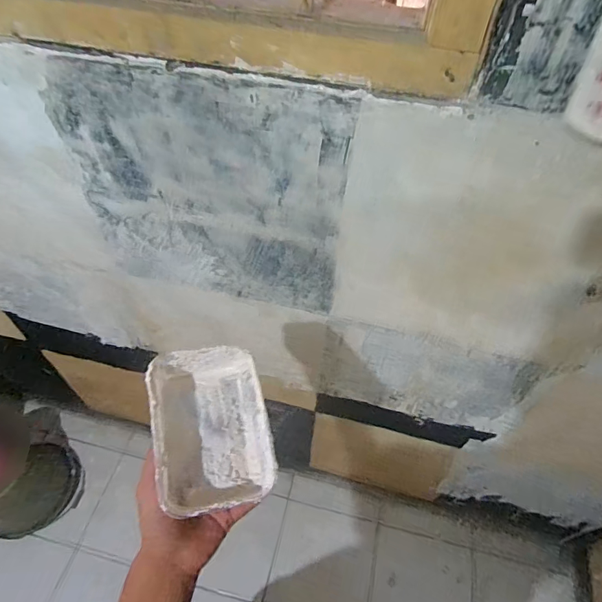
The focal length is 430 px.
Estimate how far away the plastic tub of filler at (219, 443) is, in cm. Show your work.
Endpoints: (198, 349), (221, 510)
True span ~ 18.0 cm
Apparent span = sqrt((221 - 198)**2 + (510 - 349)**2) = 163 px
Distance from the camera = focal length * true span / apparent span = 430 * 18.0 / 163 = 47.5 cm
